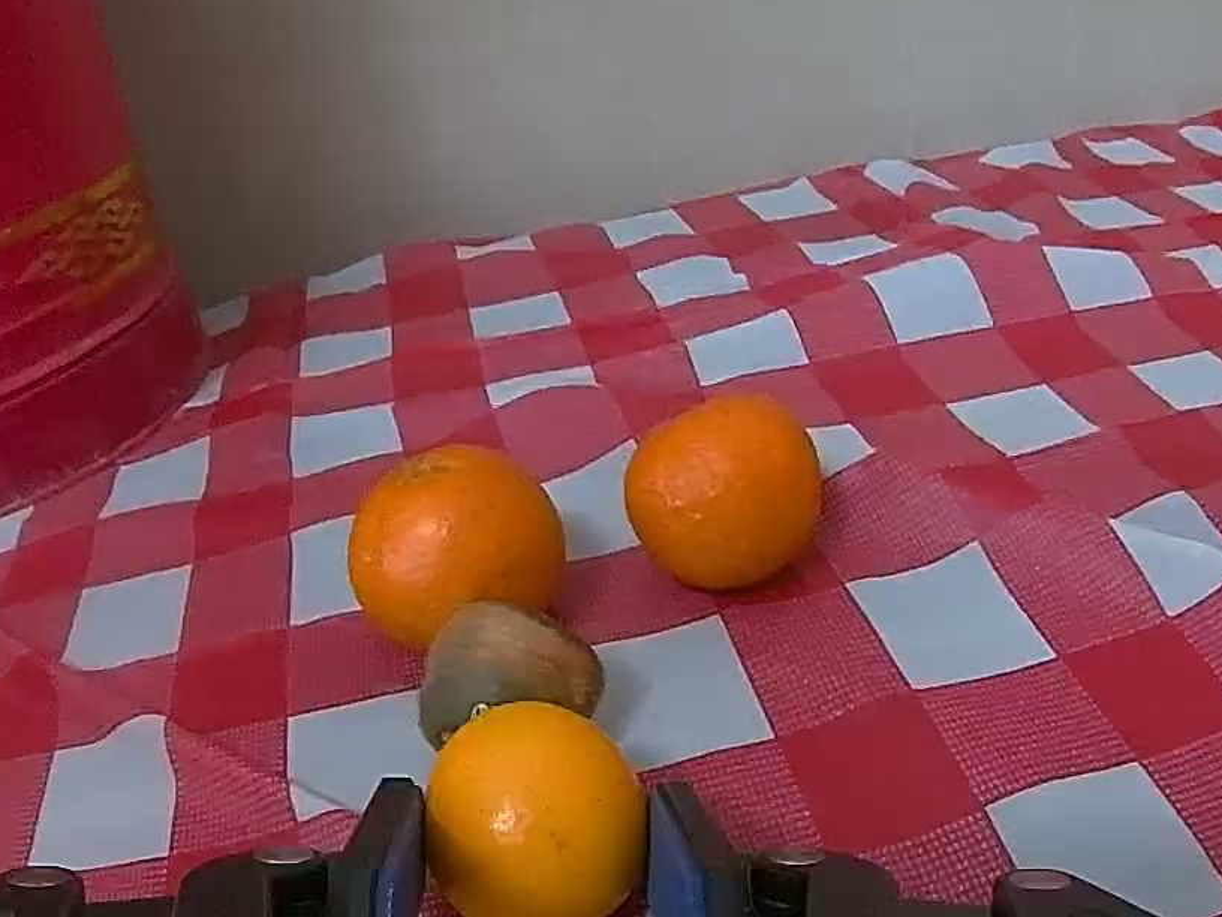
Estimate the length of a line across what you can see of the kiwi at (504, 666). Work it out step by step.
True span: about 2.8 cm
Opposite edges: (423, 683), (590, 648)
Apparent span = sqrt((590 - 423)^2 + (683 - 648)^2) = 171 px
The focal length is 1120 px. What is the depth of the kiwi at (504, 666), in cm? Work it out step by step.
Distance from the camera = focal length * true span / apparent span = 1120 * 2.8 / 171 = 18.3 cm
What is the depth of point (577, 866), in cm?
13.7
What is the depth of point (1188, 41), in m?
0.429
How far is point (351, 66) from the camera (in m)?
0.398
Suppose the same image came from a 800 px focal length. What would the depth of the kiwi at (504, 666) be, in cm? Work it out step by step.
Distance from the camera = focal length * true span / apparent span = 800 * 2.8 / 171 = 13.1 cm
